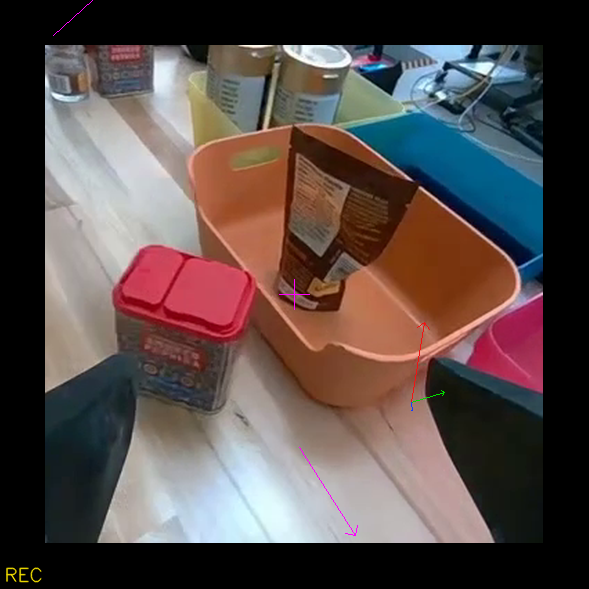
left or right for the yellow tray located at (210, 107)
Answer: Left.
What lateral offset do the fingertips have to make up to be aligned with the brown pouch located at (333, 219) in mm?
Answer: Right by 43mm.
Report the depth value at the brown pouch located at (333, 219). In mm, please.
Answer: Approximately 274mm.
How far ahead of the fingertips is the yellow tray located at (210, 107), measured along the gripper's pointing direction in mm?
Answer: Approximately 326mm.
